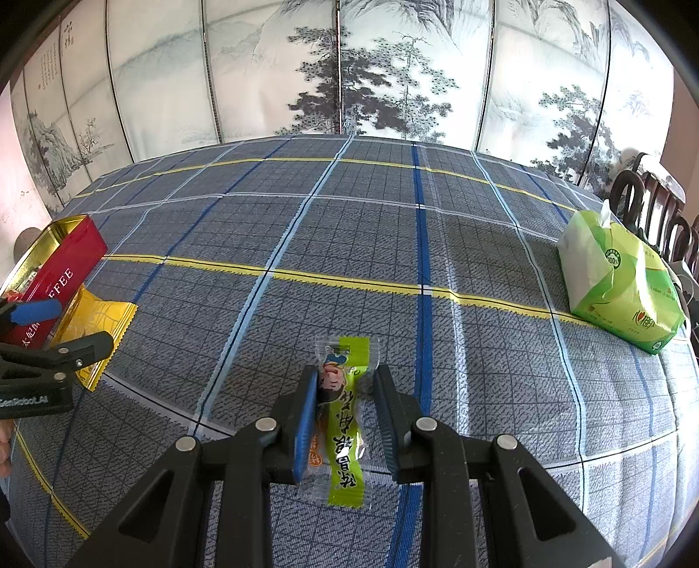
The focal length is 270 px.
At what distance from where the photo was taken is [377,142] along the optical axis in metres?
0.374

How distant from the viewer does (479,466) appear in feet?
0.198

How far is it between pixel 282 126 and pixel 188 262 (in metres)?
0.844

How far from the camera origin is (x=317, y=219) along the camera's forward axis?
219 millimetres

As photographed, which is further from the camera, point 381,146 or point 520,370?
point 381,146

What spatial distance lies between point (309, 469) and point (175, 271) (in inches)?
6.87

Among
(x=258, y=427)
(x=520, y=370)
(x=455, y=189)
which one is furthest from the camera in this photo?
(x=455, y=189)

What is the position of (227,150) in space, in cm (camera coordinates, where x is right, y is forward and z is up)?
(-20.4, 38.4, 26.4)

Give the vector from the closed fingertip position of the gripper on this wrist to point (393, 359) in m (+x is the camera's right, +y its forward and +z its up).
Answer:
(0.024, 0.006, 0.007)

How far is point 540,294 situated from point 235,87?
1058 millimetres

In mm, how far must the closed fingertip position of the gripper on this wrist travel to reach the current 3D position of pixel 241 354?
58

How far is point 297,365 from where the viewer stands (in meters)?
0.134

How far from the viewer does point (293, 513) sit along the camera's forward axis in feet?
0.280

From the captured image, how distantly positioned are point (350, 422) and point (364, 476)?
0.026 meters

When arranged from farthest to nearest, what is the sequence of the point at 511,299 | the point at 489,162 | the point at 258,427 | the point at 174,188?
the point at 489,162
the point at 174,188
the point at 511,299
the point at 258,427

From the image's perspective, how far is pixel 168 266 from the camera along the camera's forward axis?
0.186 m

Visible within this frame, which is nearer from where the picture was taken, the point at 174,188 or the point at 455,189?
the point at 455,189

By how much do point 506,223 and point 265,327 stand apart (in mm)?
241

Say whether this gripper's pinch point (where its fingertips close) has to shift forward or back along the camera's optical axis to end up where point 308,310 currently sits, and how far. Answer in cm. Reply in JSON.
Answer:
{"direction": "forward", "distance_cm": 2.8}

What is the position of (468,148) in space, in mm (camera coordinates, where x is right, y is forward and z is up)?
(451, 784, 559)

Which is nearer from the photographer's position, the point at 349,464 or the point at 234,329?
the point at 349,464

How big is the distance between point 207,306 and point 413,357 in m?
0.130

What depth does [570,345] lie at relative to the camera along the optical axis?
13.4 centimetres

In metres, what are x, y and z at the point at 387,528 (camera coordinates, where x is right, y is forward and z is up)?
(0.018, 0.080, -0.093)

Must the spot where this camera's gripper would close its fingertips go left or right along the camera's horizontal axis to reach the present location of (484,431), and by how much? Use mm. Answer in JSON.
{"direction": "right", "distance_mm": 66}

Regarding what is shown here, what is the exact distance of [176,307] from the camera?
159 millimetres

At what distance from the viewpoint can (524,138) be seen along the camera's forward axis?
0.677 metres
